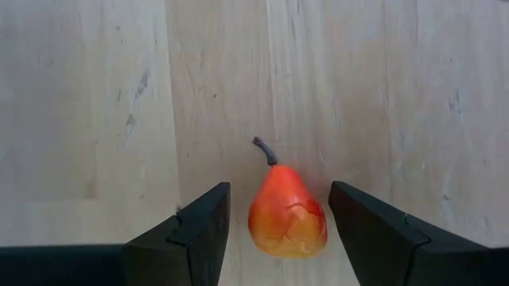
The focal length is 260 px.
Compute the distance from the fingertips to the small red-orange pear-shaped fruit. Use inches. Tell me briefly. 0.9 inches.
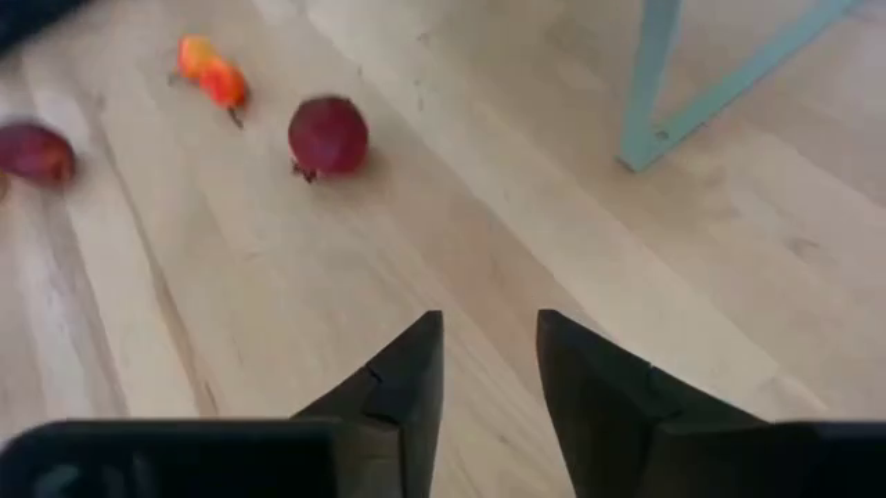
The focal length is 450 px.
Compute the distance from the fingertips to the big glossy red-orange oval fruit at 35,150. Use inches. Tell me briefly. 15.5 inches.
